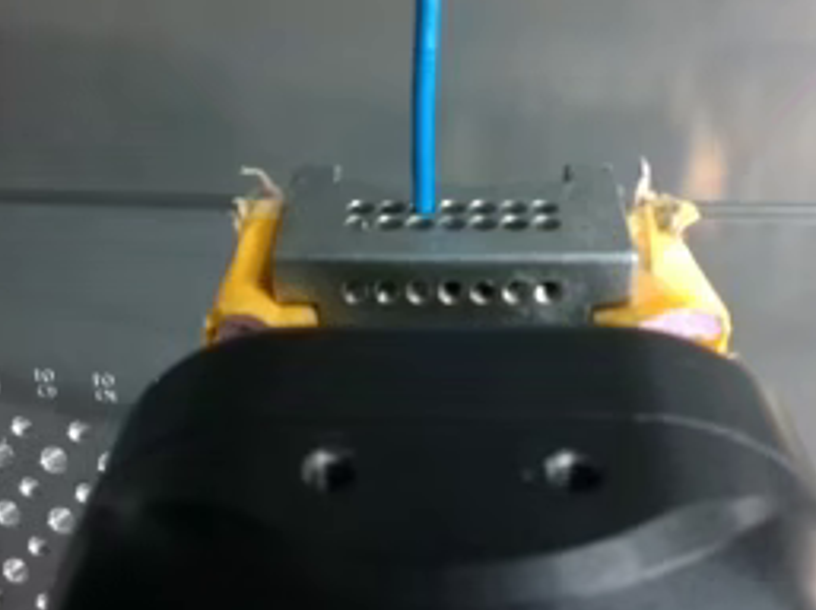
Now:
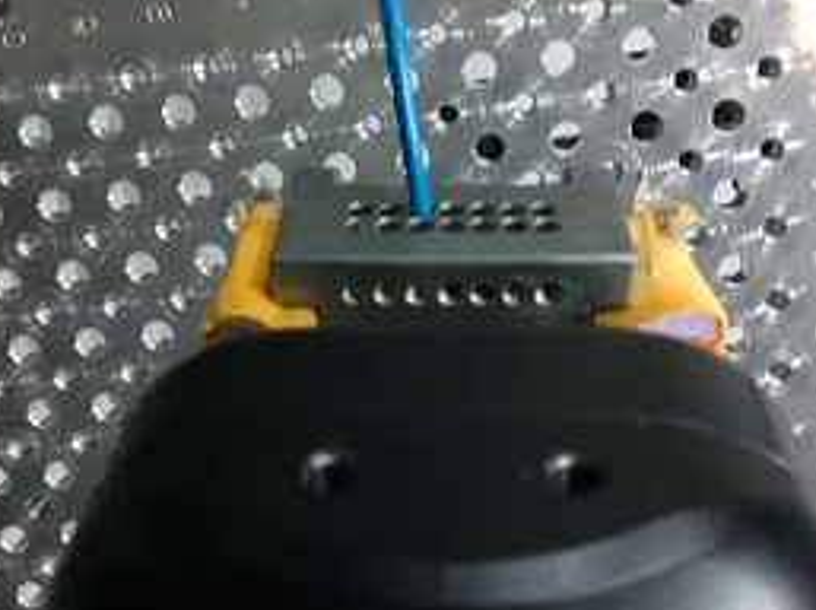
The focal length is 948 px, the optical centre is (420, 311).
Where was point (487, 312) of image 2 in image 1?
moved
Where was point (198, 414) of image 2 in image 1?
on the gripper
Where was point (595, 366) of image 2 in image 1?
on the gripper
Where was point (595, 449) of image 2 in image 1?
on the gripper
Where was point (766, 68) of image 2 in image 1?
out of view
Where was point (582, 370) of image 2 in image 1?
on the gripper
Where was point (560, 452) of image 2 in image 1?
on the gripper
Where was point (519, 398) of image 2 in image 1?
on the gripper
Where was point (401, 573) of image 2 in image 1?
on the gripper
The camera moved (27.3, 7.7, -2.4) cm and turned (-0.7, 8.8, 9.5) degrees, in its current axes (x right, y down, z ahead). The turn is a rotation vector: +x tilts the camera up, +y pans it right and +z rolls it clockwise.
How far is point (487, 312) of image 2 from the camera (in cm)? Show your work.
In image 1: it moved, so can't triangulate
Estimated depth ≈ 12.4 cm
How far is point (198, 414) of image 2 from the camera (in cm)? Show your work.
In image 1: it moves with the camera, so can't triangulate
Estimated depth ≈ 8.5 cm
